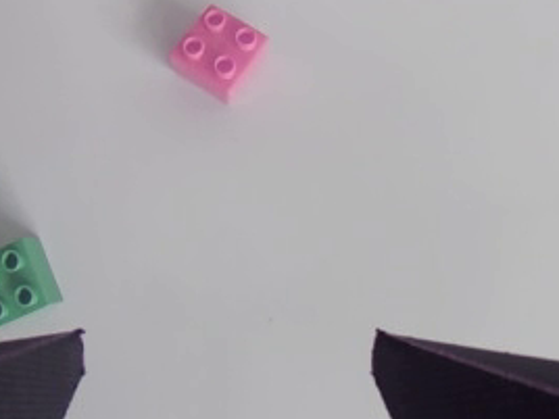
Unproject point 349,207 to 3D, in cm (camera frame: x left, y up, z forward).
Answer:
(-3.1, 0.1, 21.1)

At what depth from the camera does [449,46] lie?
0.22 metres

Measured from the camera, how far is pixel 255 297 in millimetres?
204

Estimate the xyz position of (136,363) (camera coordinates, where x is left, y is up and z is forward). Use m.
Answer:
(0.062, -0.068, 0.196)

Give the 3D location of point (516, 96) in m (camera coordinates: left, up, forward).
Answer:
(-0.127, 0.060, 0.226)

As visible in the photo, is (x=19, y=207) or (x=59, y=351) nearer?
(x=59, y=351)

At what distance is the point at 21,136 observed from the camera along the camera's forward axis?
199mm

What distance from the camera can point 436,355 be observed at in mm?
86

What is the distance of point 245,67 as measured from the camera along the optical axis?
19.2 cm

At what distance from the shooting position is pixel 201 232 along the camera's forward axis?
8.03 inches

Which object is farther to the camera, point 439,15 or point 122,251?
point 439,15

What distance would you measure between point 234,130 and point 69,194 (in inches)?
3.15

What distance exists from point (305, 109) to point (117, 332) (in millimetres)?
131

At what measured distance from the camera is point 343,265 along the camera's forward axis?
0.21 meters

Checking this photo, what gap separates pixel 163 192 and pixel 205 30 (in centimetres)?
7.3

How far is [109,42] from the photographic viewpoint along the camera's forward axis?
20.7 centimetres

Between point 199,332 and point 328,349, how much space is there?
0.06 meters

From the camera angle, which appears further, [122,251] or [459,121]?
[459,121]

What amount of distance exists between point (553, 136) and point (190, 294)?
0.674 feet

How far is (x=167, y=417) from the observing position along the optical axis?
19.5cm

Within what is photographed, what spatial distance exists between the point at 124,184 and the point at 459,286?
162mm

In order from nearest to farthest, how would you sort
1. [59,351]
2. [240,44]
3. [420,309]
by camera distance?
[59,351] < [240,44] < [420,309]

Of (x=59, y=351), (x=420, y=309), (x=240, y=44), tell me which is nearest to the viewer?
(x=59, y=351)
